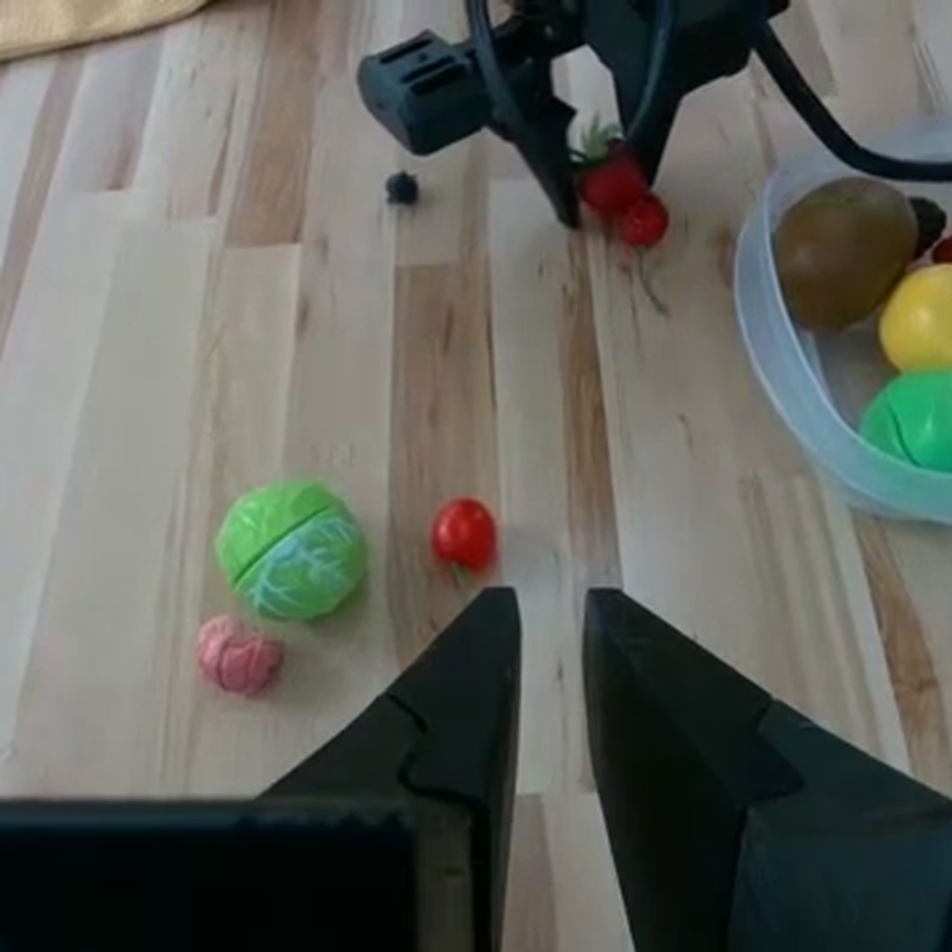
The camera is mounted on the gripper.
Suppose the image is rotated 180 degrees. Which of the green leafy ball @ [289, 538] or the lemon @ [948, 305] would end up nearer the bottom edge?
the lemon
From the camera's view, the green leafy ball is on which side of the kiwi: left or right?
left
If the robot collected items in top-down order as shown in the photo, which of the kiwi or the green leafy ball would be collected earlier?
the kiwi
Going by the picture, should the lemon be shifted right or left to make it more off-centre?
right
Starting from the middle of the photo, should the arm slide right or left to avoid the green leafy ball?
right
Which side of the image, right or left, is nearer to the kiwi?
right
